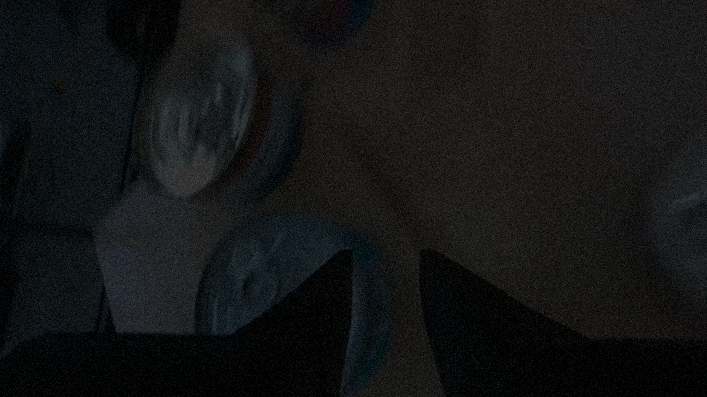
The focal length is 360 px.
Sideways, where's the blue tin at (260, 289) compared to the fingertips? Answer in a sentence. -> The horizontal offset in the image from the tool tip to the blue tin at (260, 289) is 51 mm left.
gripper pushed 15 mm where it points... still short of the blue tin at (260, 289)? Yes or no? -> Yes.
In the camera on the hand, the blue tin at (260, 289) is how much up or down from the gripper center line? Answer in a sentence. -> To line the gripper up with the blue tin at (260, 289) in its own frame, it must move 31 mm down.
